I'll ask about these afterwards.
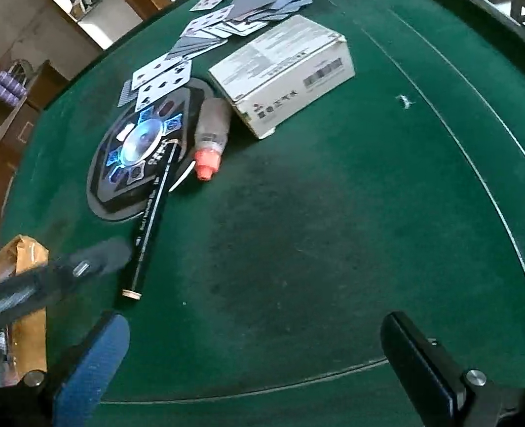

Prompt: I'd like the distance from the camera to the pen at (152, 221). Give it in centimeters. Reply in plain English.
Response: I'd estimate 24.3cm.

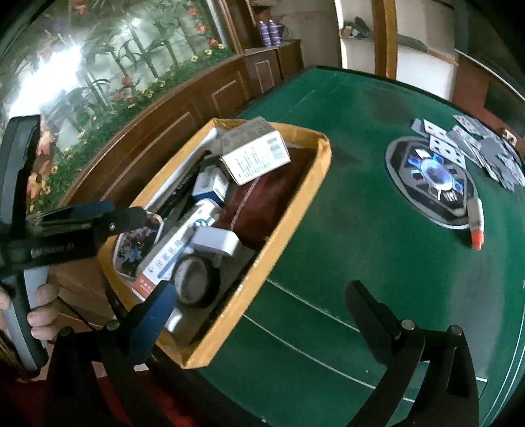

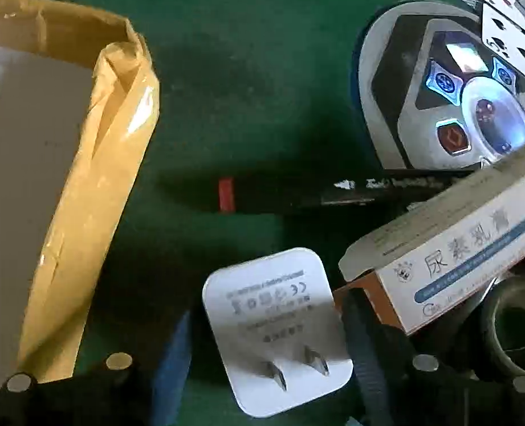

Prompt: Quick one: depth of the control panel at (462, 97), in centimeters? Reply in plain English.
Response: About 17.1cm from the camera.

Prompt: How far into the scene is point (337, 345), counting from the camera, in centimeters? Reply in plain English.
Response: Roughly 9.7cm.

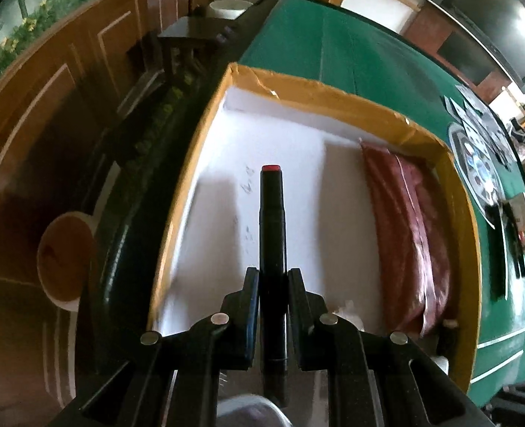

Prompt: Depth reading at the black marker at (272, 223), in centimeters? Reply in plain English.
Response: The black marker at (272, 223) sits about 12.0cm away.

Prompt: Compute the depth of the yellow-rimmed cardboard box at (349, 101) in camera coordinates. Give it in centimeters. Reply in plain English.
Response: I'd say 15.3cm.

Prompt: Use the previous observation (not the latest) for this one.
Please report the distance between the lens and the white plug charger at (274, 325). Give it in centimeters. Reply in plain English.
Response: It's about 9.6cm away.

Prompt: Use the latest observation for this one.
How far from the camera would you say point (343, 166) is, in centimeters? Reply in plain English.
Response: 17.2cm or so.

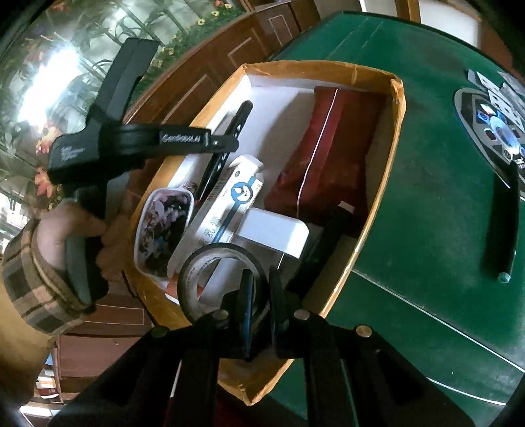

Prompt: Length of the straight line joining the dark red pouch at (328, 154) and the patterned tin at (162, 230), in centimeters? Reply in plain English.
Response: Close to 17.0cm.

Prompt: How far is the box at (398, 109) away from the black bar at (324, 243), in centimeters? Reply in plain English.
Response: That's roughly 13.0cm.

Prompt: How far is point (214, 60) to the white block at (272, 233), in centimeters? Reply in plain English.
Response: About 104.2cm, straight-line.

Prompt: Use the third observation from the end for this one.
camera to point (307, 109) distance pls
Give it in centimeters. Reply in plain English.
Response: Approximately 15.6cm.

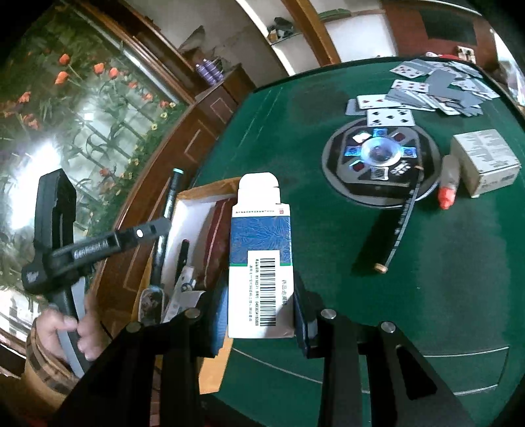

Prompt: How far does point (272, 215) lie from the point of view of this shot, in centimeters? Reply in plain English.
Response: Its depth is about 12.0cm.

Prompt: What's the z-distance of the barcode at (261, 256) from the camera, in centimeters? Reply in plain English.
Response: 11.0cm.

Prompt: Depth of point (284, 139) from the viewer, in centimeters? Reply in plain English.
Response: The depth is 38.7cm.

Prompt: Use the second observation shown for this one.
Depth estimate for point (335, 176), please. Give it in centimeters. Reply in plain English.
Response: About 27.3cm.

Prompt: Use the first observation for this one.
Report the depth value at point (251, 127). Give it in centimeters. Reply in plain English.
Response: About 23.3cm from the camera.

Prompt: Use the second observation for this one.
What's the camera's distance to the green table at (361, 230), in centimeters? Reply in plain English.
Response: Roughly 22.2cm from the viewpoint.

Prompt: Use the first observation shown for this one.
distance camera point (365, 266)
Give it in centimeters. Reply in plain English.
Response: It's roughly 17.2cm from the lens.

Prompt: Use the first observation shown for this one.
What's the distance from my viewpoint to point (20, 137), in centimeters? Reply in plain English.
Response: Close to 110.0cm.

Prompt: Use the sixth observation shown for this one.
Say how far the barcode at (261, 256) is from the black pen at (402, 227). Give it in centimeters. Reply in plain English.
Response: About 17.6cm, straight-line.

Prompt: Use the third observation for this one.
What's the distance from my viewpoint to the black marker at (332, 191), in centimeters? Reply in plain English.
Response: 13.1cm.

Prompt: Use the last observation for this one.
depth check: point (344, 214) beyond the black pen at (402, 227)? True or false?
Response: True

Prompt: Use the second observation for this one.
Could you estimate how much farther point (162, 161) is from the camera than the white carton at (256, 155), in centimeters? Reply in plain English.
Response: 68.2cm more distance.

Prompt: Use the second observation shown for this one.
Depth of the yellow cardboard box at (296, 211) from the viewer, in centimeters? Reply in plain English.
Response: 22.1cm, roughly.

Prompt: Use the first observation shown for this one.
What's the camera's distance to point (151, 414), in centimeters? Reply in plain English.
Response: Maybe 18.3cm.

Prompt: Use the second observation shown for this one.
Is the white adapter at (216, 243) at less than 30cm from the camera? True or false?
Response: True

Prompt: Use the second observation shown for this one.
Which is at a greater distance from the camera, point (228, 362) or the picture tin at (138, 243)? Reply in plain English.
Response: That would be the picture tin at (138, 243).

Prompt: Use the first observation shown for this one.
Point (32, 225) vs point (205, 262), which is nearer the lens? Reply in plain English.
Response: The closer one is point (205, 262).

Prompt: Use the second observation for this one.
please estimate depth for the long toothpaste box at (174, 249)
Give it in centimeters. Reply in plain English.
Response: Roughly 23.2cm from the viewpoint.

